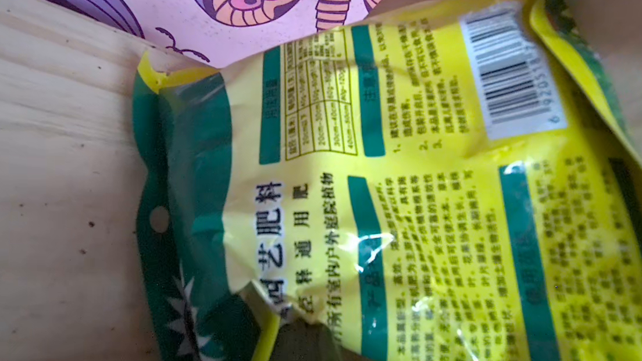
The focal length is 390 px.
### Should someone behind the camera, looking the same way, grab the barcode with their left or right hand if they want to reach across their body?
(A) right
(B) left
B

### Which way, right or left, is the wrong direction to pan the camera to centre the barcode?
(A) left
(B) right
A

